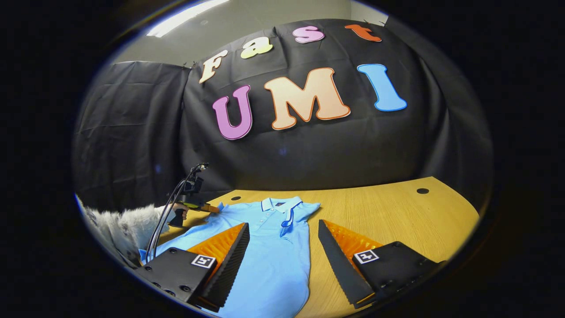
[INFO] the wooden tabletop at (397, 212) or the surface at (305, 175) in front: the wooden tabletop at (397, 212)
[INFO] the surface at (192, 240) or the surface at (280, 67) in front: the surface at (192, 240)
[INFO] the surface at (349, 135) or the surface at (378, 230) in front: the surface at (378, 230)
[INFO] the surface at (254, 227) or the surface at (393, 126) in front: the surface at (254, 227)
